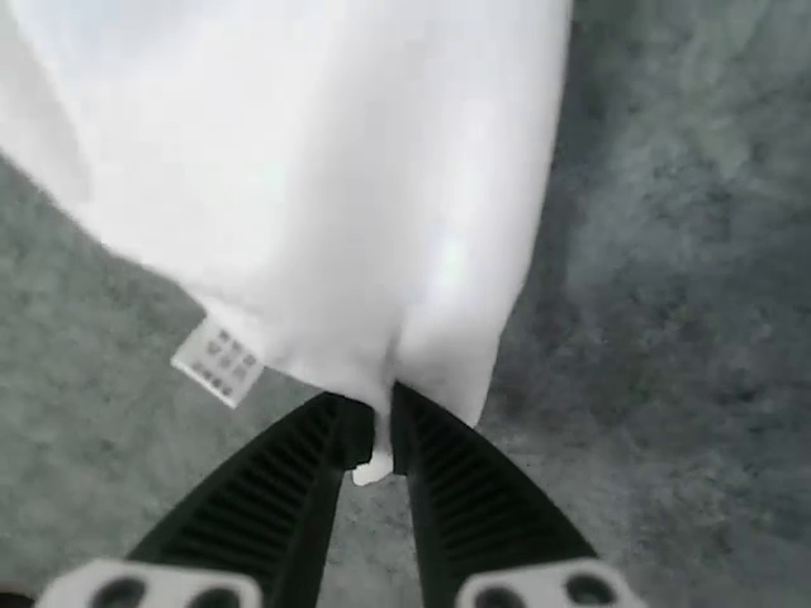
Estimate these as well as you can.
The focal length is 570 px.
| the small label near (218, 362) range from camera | 0.13 meters |
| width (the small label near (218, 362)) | 0.02 meters |
